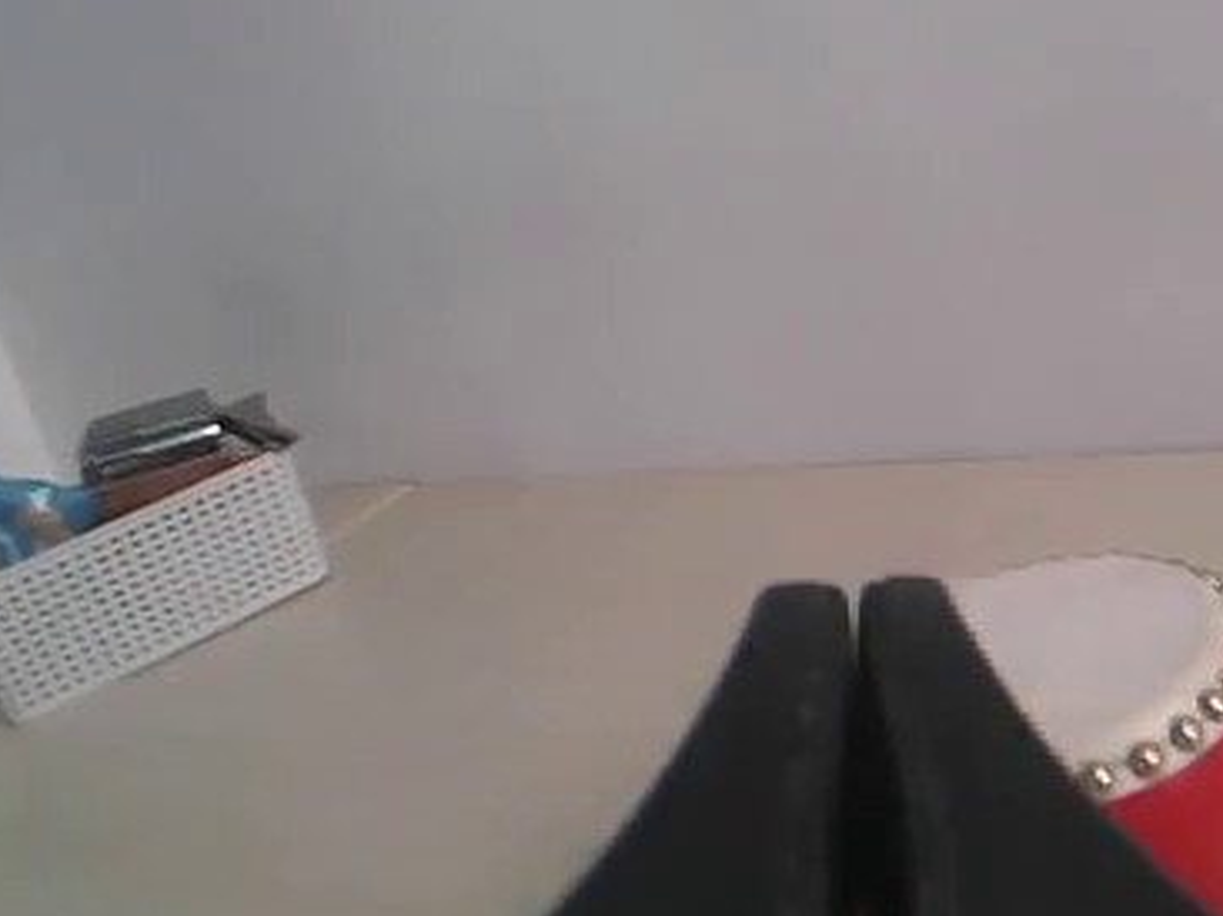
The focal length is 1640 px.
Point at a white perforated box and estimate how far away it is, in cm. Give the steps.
Pixel: (71, 620)
Edge pixels: (110, 525), (168, 657)
Size in pixels = sqrt((168 - 110)**2 + (657 - 525)**2) = 144 px
Real size ~ 8.3 cm
Depth = focal length * real size / size in pixels = 1640 * 8.3 / 144 = 94.5 cm
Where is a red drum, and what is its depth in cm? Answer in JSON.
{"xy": [1141, 663], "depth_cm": 42.1}
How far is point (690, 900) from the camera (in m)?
0.076
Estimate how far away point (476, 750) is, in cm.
71.1
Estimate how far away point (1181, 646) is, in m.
0.423
